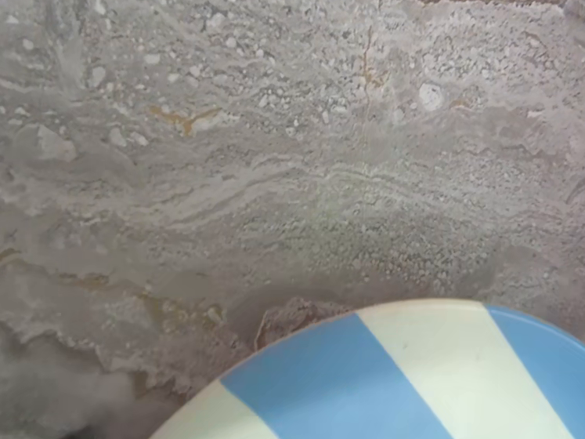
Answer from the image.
The range from the camera to the surface at (557, 190) is 21.3cm.
In this photo, of the surface at (471, 400) and the surface at (355, 63), the more distant one is the surface at (355, 63).
The distance between the camera and the surface at (297, 221) comes out to 17.3cm.
Comparing the surface at (153, 223) and the surface at (498, 56), the smaller distance from the camera belongs to the surface at (153, 223).
The surface at (304, 410) lies at roughly 14.6cm from the camera.
The 3D distance between the surface at (557, 190) and the surface at (471, 400) comes to 10.3cm.
